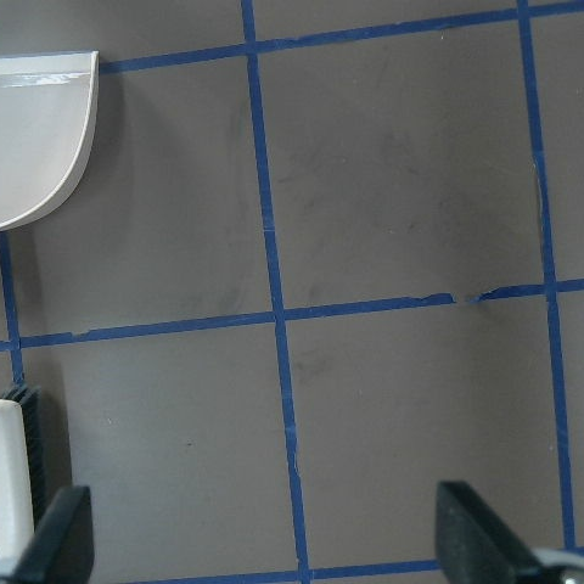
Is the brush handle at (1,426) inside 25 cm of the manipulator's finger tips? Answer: No.
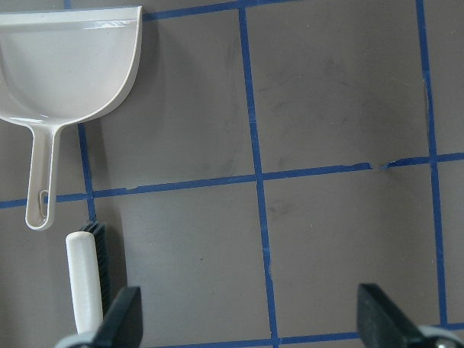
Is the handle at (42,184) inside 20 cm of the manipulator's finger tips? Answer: No.
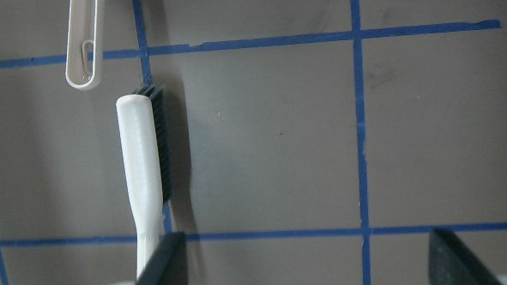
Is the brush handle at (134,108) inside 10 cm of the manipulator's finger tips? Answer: No.
